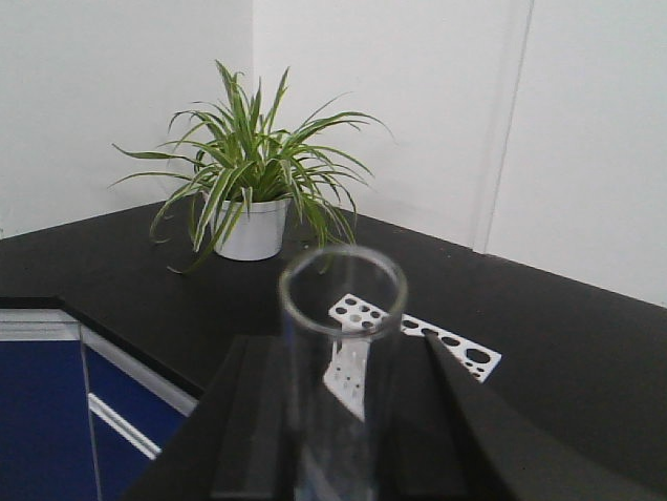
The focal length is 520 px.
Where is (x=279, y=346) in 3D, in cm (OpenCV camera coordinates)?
(-1.1, 2.0, 10.9)

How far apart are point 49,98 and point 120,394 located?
0.592 metres

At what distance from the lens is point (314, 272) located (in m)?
0.102

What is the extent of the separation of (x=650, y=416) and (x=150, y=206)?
3.576 feet

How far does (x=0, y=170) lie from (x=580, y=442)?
1065mm

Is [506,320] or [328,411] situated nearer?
[328,411]

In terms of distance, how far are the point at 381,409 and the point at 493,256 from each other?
113.0 cm

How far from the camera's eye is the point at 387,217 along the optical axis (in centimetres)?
130.9

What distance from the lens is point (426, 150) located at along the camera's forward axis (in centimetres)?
119.4

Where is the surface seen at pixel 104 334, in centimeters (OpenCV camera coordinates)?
(-34.5, 12.6, 79.6)

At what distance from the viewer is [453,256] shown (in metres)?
1.149

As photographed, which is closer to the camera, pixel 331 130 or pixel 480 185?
pixel 480 185

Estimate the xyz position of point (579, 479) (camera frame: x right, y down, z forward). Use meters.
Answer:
(0.031, 0.029, 0.067)

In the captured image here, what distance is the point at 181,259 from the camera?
40.02 inches

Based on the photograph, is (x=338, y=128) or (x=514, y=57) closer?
(x=514, y=57)

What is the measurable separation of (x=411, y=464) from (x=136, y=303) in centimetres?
84.4

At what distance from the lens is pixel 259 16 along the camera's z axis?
1.373 meters

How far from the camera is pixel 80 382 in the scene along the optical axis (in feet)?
3.157

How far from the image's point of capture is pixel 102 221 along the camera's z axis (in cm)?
116.9

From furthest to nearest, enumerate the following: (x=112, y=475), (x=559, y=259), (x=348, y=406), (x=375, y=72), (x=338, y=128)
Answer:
(x=338, y=128) → (x=375, y=72) → (x=559, y=259) → (x=112, y=475) → (x=348, y=406)

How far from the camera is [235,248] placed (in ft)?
3.361

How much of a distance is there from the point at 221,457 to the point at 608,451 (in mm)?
686

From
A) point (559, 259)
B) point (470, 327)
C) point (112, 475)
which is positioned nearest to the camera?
point (470, 327)
